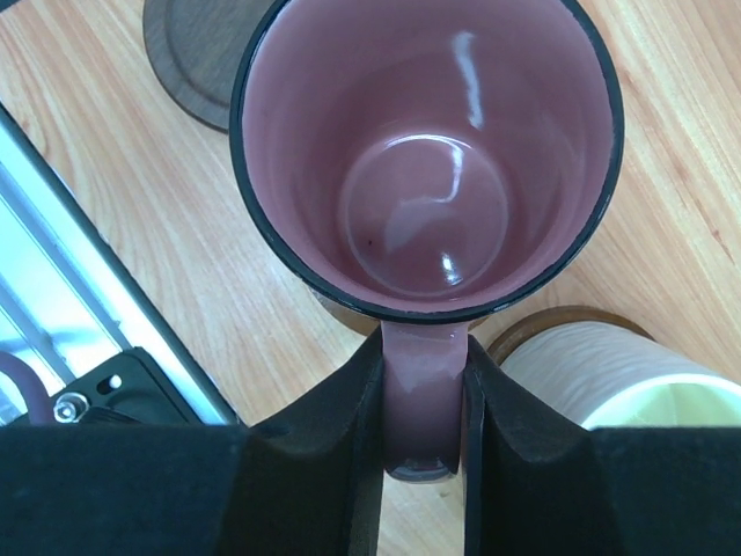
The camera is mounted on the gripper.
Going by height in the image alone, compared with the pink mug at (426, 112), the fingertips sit lower.
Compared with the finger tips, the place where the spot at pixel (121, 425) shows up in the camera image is lower.
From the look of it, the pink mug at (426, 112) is 141 mm from the camera.
